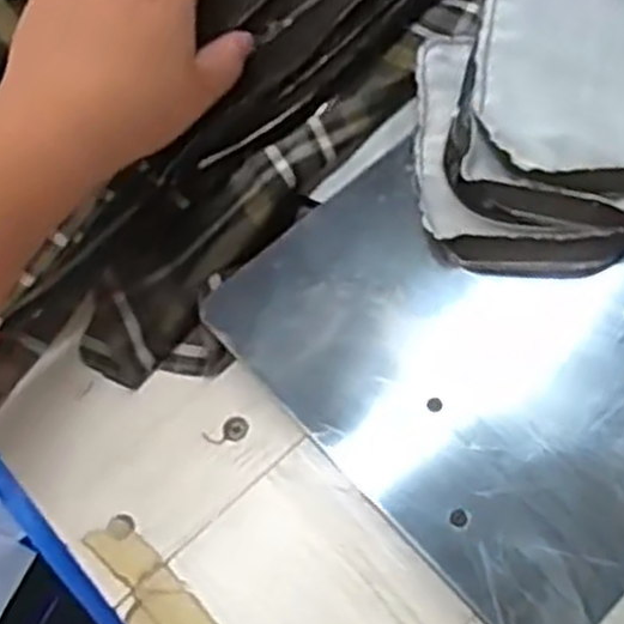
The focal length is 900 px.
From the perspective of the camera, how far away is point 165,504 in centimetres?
44.7

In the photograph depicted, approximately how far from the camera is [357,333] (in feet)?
1.479

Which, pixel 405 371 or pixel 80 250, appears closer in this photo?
pixel 405 371

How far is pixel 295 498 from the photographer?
43.2 centimetres

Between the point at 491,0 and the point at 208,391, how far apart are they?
254mm

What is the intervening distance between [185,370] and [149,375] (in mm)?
19

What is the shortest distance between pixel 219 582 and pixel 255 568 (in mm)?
17

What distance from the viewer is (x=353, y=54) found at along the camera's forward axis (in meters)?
0.515

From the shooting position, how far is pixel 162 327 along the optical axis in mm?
473

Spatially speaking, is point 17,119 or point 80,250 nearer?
point 17,119

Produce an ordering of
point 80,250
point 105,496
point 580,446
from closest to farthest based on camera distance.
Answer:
point 580,446
point 105,496
point 80,250

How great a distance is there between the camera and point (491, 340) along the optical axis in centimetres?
44.2

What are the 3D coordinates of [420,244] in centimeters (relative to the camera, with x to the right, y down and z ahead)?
(5.8, -3.5, 46.6)

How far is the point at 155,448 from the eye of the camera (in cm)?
46.1

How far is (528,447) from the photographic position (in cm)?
41.1

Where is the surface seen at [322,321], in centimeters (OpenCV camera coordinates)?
(0.7, 0.5, 45.5)

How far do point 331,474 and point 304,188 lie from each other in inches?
6.17

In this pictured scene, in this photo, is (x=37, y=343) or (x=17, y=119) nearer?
(x=17, y=119)

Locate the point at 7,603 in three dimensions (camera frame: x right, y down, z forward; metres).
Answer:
(-0.237, 0.231, 0.770)

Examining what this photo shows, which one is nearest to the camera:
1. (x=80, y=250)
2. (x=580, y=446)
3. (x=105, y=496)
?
(x=580, y=446)

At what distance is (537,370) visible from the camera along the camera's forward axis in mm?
429

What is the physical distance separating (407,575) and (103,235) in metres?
0.243

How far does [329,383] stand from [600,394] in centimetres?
13.2
